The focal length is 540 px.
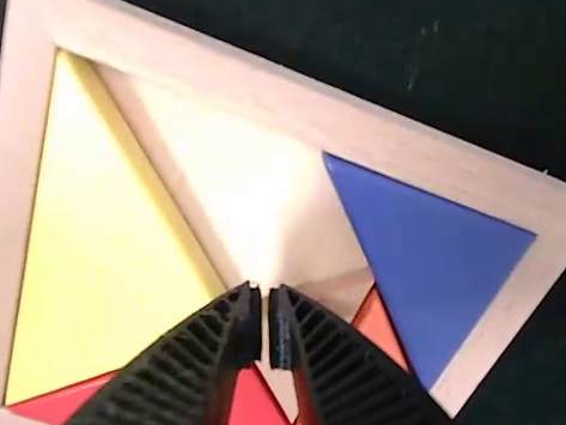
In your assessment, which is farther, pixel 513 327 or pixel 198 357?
pixel 513 327

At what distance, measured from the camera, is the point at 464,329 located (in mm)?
131

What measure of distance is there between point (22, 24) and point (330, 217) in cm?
7.3

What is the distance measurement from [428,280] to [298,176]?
1.55 inches

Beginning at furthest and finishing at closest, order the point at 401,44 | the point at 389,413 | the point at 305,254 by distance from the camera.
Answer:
the point at 305,254 > the point at 401,44 > the point at 389,413

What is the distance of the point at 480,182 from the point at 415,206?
1.4 centimetres

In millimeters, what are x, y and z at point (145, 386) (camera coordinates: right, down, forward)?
(-24, 30, 94)

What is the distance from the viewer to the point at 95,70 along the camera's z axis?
0.114 meters

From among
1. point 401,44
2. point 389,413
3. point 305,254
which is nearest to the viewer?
point 389,413

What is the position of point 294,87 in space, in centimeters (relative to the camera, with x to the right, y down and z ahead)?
(0.2, -2.5, 11.0)

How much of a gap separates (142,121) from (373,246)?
0.190ft

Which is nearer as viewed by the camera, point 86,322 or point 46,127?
point 46,127

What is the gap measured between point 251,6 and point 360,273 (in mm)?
65

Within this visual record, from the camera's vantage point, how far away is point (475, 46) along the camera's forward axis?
10.8cm

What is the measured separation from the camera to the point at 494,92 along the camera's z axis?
0.112 m

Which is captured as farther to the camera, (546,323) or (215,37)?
(546,323)

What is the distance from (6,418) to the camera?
153 mm

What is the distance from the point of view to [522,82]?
0.363ft

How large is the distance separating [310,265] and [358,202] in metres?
0.021

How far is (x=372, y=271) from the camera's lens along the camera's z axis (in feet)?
0.418

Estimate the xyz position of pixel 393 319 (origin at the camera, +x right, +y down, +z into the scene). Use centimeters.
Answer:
(2.7, 2.6, 13.2)

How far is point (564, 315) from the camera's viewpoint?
0.443ft

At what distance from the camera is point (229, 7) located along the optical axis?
109 mm
